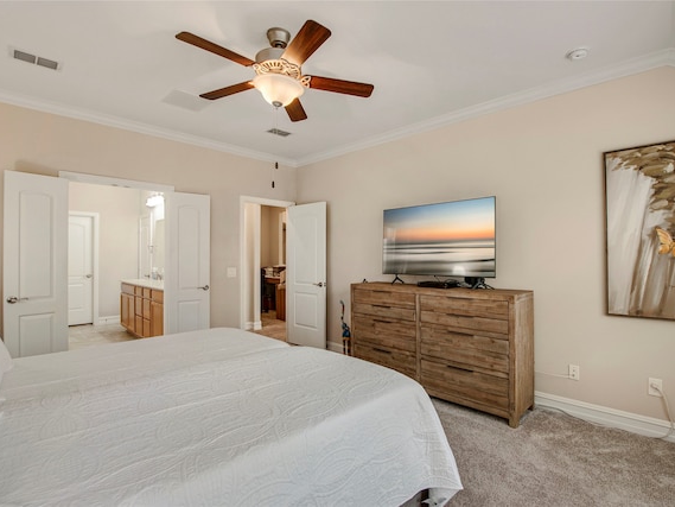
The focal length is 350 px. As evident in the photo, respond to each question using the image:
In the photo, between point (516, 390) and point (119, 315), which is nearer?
point (516, 390)

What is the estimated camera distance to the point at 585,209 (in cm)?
272

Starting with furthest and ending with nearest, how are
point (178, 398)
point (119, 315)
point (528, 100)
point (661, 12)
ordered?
1. point (119, 315)
2. point (528, 100)
3. point (661, 12)
4. point (178, 398)

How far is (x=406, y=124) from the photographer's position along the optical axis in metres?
3.77

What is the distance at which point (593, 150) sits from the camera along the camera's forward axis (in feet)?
8.86

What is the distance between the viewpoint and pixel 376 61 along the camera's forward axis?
2549 mm

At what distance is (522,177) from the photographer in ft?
10.1

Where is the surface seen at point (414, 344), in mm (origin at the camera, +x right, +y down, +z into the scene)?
(700, 826, 3180)

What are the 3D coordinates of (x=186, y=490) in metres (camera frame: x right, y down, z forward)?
(-0.40, 0.64, 0.96)

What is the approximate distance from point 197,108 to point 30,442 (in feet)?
10.0

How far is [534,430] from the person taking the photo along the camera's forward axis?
2.56 metres

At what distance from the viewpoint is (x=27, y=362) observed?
209 cm

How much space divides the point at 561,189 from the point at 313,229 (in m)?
2.92

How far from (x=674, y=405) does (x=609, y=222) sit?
4.34 ft

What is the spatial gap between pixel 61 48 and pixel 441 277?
3572 mm

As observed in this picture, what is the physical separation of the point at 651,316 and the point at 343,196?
3283mm

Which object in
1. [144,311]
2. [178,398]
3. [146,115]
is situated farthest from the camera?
[144,311]

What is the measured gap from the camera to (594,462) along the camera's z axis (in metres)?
2.15

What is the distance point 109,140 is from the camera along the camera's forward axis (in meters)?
3.67

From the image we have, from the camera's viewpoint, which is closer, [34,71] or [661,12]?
[661,12]

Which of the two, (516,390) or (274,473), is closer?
(274,473)

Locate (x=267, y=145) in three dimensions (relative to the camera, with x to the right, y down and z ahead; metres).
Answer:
(-0.89, -1.39, 4.56)

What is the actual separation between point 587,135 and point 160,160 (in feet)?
13.6
